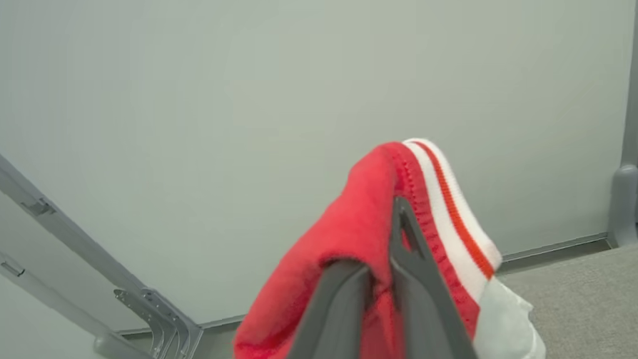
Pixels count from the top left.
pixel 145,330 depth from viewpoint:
822 millimetres
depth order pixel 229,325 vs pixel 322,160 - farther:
Pixel 229,325
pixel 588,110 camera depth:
437 millimetres
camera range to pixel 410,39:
428 millimetres
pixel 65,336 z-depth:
646 millimetres
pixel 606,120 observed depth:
440 millimetres
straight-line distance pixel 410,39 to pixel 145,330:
822 millimetres
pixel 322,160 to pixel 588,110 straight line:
394 millimetres
